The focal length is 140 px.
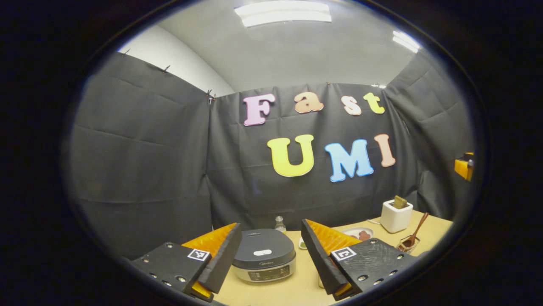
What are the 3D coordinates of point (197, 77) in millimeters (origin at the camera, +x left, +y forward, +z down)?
(1544, 2071, -1810)

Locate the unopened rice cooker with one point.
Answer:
(263, 255)

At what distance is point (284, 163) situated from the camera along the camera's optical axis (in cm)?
98.2

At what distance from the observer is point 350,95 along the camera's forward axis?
3.583 feet

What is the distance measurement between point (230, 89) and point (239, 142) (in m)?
3.167

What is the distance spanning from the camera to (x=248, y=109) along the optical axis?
1.197 meters

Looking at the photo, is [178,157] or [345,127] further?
[345,127]

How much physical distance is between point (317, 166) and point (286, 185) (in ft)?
0.900

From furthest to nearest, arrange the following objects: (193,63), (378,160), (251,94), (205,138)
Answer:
(193,63)
(251,94)
(205,138)
(378,160)

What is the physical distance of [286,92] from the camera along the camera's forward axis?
120.8 cm

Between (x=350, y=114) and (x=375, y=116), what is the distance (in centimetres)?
30.4

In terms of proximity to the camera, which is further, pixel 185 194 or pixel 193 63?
pixel 193 63

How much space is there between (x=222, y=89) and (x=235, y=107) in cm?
242.8

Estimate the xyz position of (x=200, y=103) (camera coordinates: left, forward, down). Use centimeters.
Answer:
(72.4, 114.0, -58.2)

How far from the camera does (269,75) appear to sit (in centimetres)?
291.0

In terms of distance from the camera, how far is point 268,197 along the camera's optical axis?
94.7 cm

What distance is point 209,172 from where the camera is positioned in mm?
1041

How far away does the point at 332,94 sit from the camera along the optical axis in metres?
1.120
